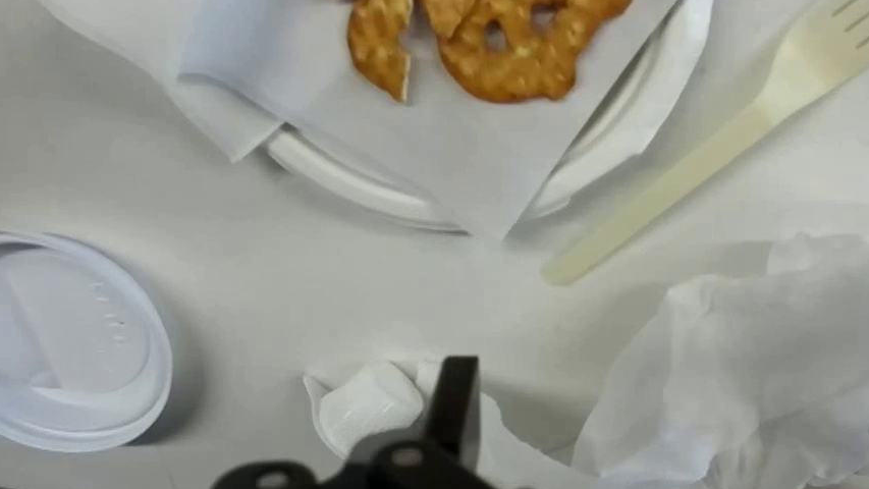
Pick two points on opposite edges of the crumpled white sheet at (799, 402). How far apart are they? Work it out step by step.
True size ≈ 7.2 cm
Edges: (712, 276), (850, 475)
Size in the image = √((850 - 712)² + (475 - 276)²) = 242 px
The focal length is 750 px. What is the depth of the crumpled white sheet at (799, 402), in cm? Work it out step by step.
Distance from the camera = focal length × true size / size in the image = 750 × 7.2 / 242 = 22.3 cm
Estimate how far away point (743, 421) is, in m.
0.225
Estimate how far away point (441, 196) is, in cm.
23.3
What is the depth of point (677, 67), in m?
0.215
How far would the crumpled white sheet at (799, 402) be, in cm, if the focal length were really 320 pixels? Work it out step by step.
Distance from the camera = focal length × true size / size in the image = 320 × 7.2 / 242 = 9.5 cm
